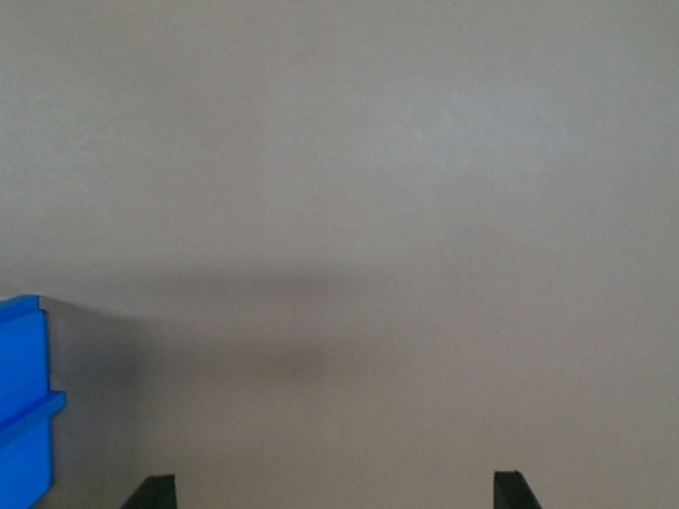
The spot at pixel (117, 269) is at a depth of 63 cm.
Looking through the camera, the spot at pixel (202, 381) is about 64 cm away.
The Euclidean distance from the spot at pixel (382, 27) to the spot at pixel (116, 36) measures 28 cm.
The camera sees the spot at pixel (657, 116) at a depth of 56 cm.
